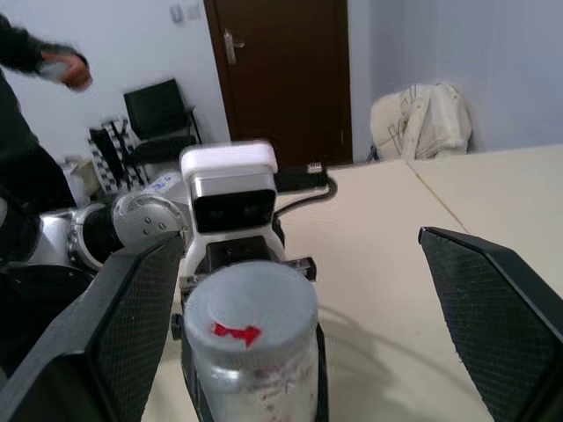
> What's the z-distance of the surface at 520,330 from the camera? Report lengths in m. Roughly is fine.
0.06 meters
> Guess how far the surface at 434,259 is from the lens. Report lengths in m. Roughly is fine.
0.10 meters
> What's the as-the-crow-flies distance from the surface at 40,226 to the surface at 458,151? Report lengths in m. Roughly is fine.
1.13 meters
